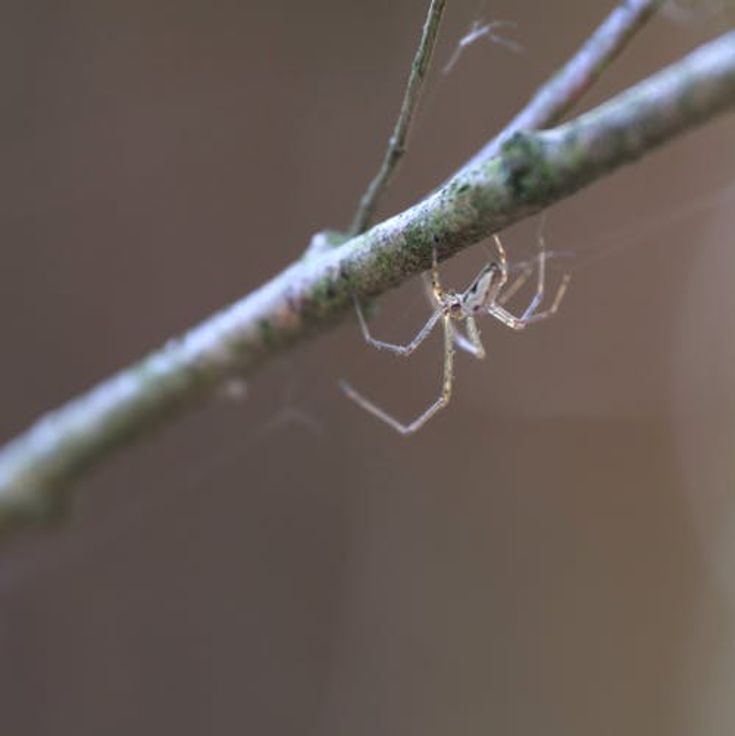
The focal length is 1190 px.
the long-legged spider at <465, 309> major axis length ... 0.018 meters
the long-legged spider at <465, 309> camera range ... 0.090 meters
